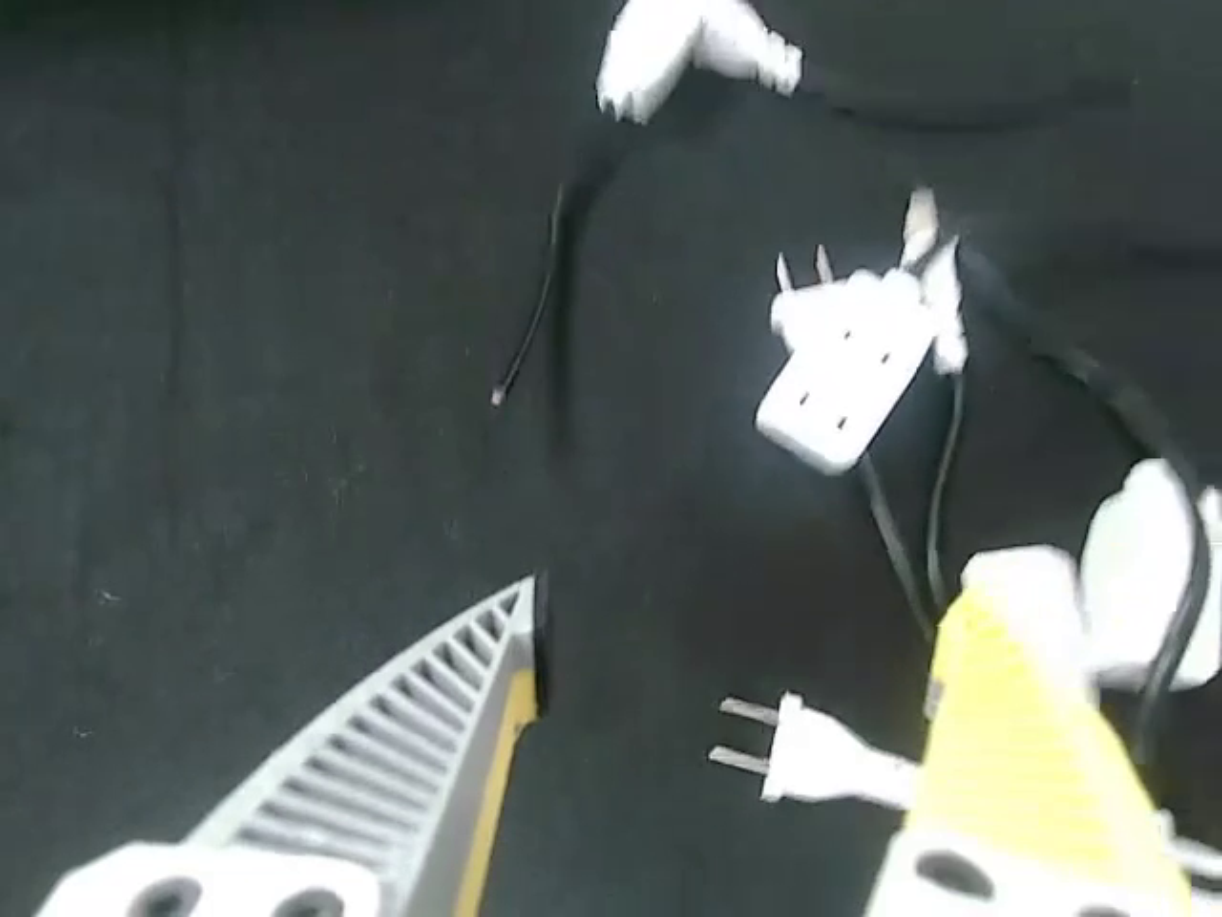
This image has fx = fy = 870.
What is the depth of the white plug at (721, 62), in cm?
31.2
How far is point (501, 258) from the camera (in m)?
0.28
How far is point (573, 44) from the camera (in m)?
0.32
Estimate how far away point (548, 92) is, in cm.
31.1
